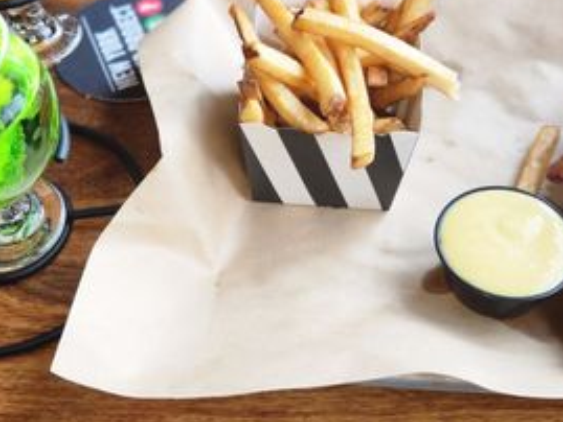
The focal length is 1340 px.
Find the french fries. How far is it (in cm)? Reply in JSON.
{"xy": [340, 65], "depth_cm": 56.2}
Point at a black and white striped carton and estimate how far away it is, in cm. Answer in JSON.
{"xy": [325, 155], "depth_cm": 56.7}
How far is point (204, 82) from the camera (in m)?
0.609
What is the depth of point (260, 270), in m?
0.562
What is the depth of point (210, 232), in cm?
57.3
